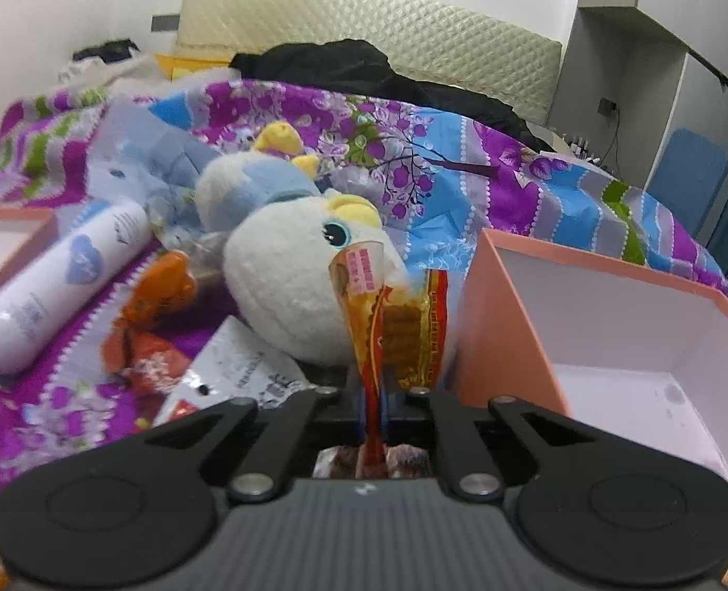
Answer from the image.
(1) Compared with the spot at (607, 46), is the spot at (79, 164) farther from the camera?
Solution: no
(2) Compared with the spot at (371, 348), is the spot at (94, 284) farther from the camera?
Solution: yes
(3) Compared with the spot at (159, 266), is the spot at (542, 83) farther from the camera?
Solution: yes
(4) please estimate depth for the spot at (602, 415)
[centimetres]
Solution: The spot at (602, 415) sits about 28.8 centimeters away.
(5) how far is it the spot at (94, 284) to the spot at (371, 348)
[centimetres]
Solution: Roughly 28.1 centimeters in a straight line.
